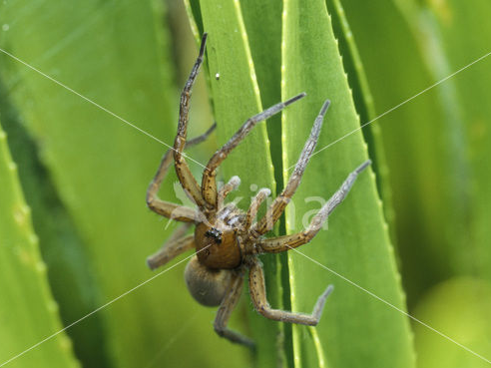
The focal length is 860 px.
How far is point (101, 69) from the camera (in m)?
0.105
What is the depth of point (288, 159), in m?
0.089
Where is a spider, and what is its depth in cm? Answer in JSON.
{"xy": [231, 224], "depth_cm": 12.2}
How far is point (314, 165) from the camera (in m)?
0.094
